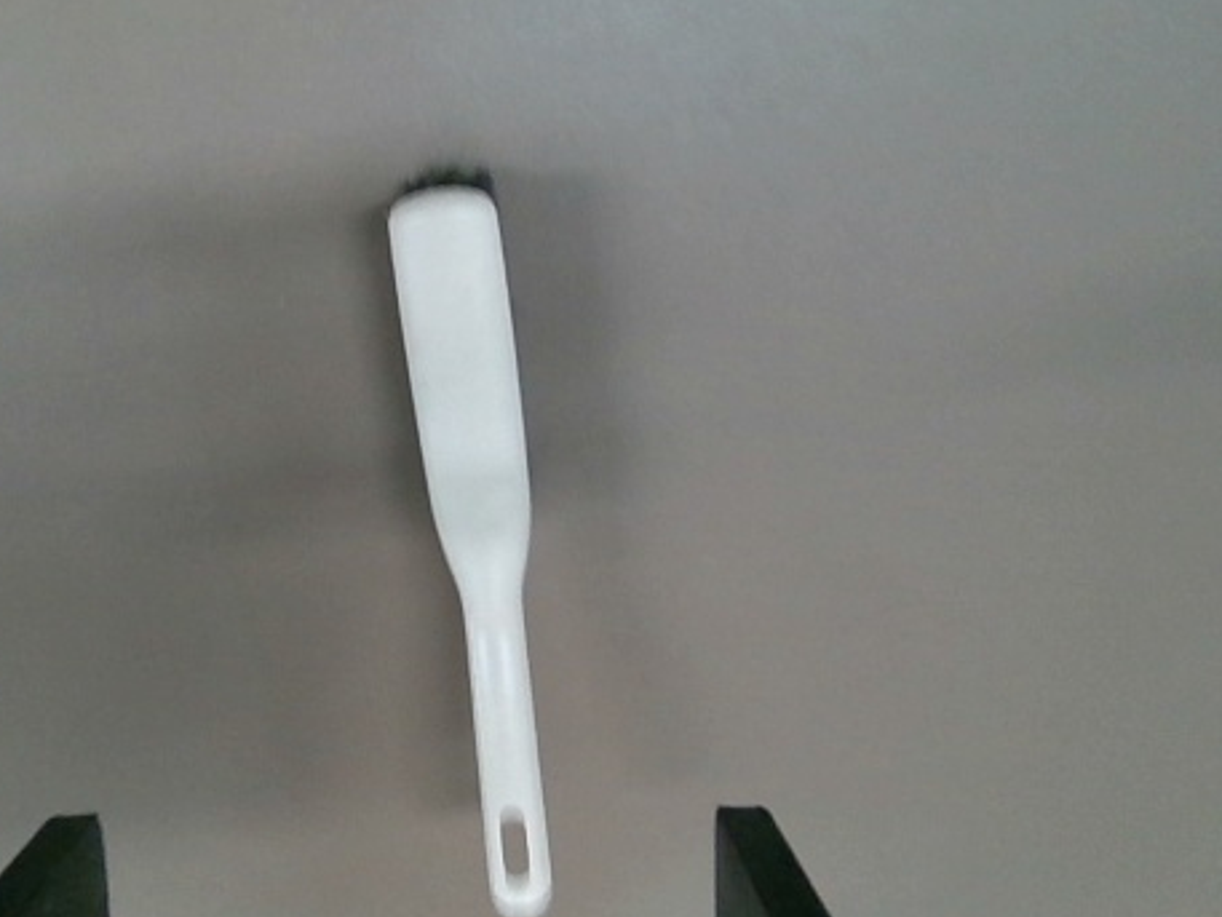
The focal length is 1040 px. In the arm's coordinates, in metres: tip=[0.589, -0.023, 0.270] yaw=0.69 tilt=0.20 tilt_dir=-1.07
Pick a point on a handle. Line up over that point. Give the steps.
Handle: pixel (512, 795)
Where the gripper would land: (466, 421)
Gap right in the picture ≈ 0.016 m
Gap up in the picture ≈ -0.157 m
Picture right, in the arm's axes = (cos(yaw), sin(yaw)) = (cos(0.69), sin(0.69)) = (0.771, 0.637)
Picture up, in the arm's axes = (-sin(yaw), cos(yaw)) = (-0.637, 0.771)
Move = gap right × picture right + gap up × picture up = 0.016 × (0.771, 0.637) + (-0.157) × (-0.637, 0.771) = (0.112, -0.111) m
New position = tip + move = (0.589, -0.023) + (0.112, -0.111) = (0.701, -0.134) m
Length of the move = √(0.112² + (-0.111)²) = 0.158 m
Already lined up (within 0.02 m)? 0.158 ≥ 0.02, so no
